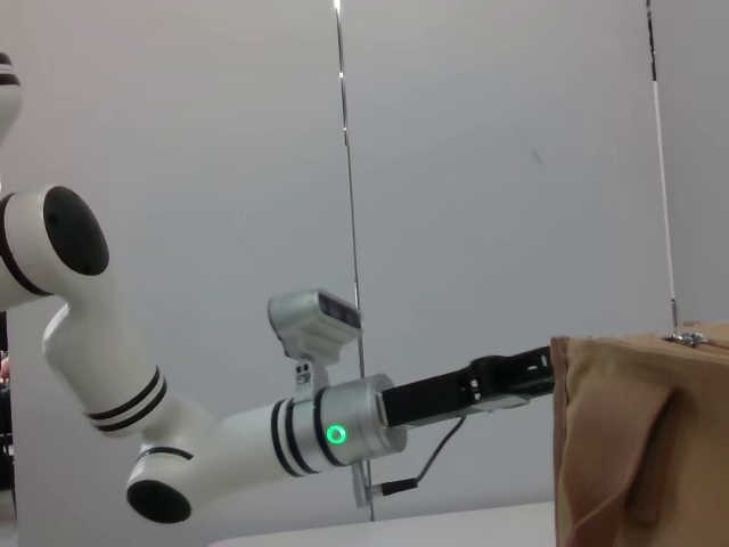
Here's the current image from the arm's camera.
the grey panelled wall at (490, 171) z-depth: 867 millimetres
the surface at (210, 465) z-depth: 530 millimetres
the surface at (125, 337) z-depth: 506 millimetres
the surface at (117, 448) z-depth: 814 millimetres
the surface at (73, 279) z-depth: 461 millimetres
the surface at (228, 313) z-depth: 837 millimetres
